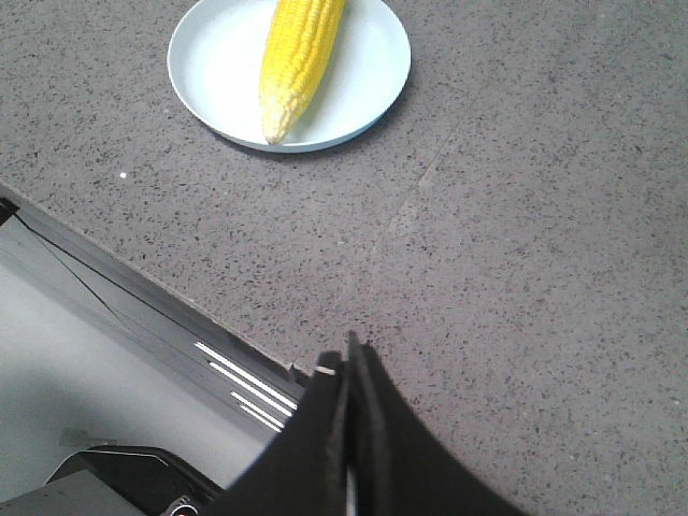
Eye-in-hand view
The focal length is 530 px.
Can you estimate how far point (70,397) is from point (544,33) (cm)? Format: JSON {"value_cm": 111.6}
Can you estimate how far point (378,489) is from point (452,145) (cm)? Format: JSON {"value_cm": 35.2}
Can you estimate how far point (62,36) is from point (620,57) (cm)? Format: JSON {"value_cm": 45.9}
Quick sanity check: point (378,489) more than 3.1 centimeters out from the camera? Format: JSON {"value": true}
